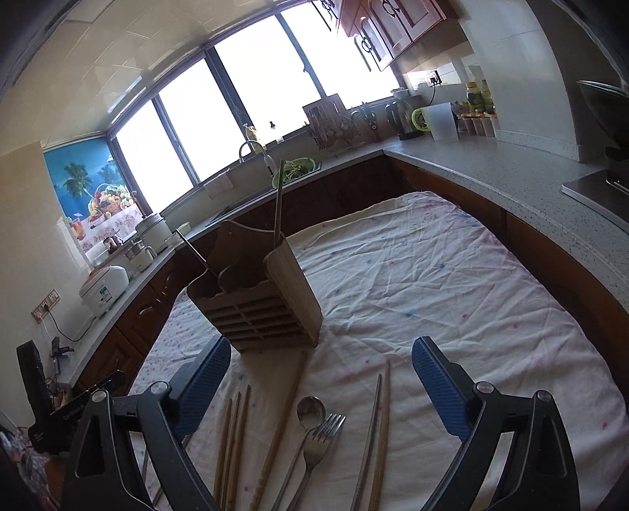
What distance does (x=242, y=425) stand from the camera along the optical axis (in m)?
0.24

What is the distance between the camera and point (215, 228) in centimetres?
134.5

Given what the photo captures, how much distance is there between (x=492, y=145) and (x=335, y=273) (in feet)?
2.17

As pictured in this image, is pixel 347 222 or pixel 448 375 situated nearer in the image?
pixel 448 375

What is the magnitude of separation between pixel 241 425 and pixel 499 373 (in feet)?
0.95

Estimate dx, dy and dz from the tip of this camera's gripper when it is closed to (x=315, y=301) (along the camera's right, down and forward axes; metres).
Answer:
(-0.006, 0.009, 0.217)

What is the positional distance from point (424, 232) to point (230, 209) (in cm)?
154.3

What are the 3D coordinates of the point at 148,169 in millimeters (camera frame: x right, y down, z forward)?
(-1688, -990, 1788)

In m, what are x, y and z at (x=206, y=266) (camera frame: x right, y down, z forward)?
(-0.172, -0.005, 0.342)

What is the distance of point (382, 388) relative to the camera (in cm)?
22.2

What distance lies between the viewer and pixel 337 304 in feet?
1.19

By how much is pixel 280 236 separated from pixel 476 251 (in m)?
0.29

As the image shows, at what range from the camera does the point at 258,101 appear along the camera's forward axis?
61.44 inches

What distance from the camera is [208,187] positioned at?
1730 millimetres

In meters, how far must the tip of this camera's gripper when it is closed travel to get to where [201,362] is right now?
0.07

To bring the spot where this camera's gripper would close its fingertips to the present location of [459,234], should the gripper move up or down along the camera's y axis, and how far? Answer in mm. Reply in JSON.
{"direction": "up", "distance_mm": 98}

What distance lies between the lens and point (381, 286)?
353 mm

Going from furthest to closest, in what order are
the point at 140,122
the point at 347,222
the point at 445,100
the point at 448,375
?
the point at 140,122 → the point at 445,100 → the point at 347,222 → the point at 448,375

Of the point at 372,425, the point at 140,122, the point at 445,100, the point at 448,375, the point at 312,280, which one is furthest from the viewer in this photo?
the point at 140,122

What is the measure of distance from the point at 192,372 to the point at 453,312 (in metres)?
0.27

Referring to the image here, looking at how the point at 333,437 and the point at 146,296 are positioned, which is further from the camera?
the point at 146,296

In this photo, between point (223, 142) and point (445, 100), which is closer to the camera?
point (445, 100)

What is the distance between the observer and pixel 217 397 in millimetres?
295

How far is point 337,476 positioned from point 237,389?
0.631 feet

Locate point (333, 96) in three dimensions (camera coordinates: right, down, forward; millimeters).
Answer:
(94, -1206, 1375)

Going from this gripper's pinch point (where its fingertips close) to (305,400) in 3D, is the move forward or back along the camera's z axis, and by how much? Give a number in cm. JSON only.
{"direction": "forward", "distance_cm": 9.9}

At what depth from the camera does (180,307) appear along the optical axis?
0.63 m
